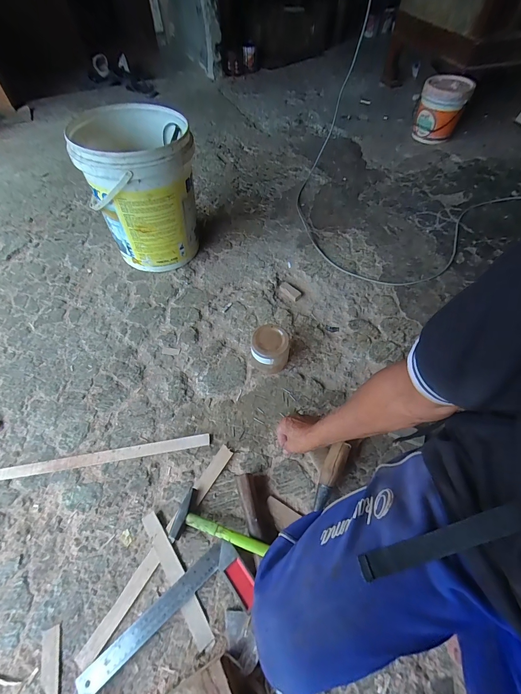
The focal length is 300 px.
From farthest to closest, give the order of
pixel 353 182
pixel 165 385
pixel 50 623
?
pixel 353 182 > pixel 165 385 > pixel 50 623

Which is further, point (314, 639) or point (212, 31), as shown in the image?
point (212, 31)

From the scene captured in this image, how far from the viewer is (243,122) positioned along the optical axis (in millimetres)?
1523

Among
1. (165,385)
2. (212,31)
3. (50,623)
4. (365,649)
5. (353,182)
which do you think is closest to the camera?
(365,649)

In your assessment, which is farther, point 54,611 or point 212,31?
point 212,31

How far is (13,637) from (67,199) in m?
1.333

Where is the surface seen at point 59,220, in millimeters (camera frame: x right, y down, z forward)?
(-753, -476, 1139)

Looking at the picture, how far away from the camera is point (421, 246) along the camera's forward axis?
100.6 cm

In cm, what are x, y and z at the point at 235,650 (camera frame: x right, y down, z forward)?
(-4.1, 49.4, 49.4)

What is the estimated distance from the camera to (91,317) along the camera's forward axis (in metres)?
0.896

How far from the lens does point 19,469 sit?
2.183 feet

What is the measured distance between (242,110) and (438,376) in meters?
1.806

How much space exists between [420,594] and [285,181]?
4.335 feet

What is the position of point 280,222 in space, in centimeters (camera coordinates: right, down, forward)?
(7.3, -45.0, 109.7)

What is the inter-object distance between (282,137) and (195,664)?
5.928 feet

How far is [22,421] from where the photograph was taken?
28.63 inches

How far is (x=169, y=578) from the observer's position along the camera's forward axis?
556 millimetres

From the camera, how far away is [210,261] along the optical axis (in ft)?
3.388

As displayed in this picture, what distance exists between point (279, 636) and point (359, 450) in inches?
15.95

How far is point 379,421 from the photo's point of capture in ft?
1.469

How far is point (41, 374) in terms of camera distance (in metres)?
0.793

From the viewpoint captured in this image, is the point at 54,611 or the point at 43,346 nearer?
the point at 54,611

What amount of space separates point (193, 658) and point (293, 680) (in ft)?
0.917
